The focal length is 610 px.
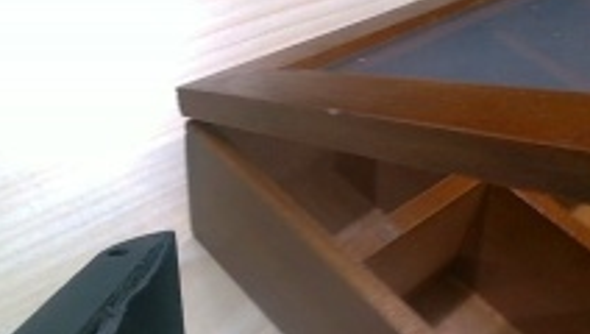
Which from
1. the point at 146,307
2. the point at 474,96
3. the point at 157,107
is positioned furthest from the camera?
the point at 157,107

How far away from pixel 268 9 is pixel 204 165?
17.2 centimetres

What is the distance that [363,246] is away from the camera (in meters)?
0.155

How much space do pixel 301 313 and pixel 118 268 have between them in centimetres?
9.9

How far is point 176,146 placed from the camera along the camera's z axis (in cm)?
25.2

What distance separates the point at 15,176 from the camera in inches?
9.09

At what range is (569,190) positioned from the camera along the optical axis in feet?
0.276

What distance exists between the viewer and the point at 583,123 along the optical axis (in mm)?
90

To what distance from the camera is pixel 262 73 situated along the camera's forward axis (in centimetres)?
18.3

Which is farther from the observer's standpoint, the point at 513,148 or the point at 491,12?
the point at 491,12

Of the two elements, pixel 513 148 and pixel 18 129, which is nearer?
pixel 513 148

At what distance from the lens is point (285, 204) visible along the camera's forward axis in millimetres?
162

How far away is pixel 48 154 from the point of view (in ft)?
0.792

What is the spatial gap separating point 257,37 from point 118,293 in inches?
9.91

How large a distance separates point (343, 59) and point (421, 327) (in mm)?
97

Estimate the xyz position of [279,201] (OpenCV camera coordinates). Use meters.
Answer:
(-0.004, 0.010, 0.162)

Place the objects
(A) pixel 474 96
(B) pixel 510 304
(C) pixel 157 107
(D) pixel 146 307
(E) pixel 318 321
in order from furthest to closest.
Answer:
(C) pixel 157 107 → (B) pixel 510 304 → (E) pixel 318 321 → (A) pixel 474 96 → (D) pixel 146 307

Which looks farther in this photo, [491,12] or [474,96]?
[491,12]

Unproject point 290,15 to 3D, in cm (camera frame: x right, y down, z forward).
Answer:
(-0.1, -8.0, 33.4)

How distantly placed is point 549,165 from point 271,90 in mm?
91

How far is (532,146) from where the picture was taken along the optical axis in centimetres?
8.6

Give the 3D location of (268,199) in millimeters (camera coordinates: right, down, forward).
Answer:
(-7, 9, 164)

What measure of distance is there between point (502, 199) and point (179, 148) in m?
0.131
